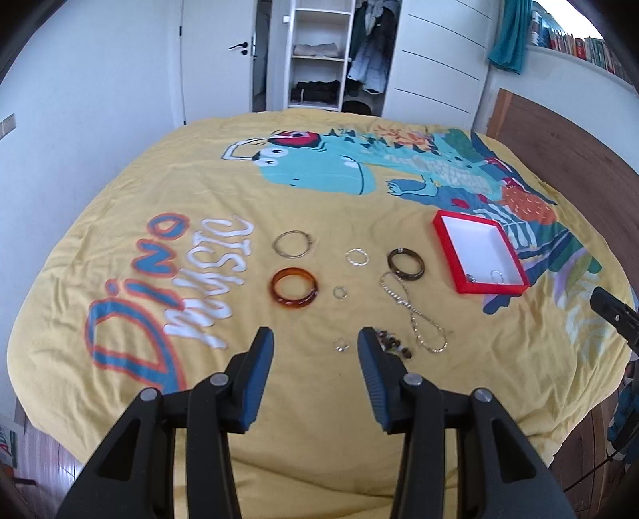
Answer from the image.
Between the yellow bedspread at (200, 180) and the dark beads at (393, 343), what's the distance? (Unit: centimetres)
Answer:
59.1 centimetres.
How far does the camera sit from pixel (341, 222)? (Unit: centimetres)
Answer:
50.0 centimetres.
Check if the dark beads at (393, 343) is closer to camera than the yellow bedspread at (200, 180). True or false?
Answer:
True.
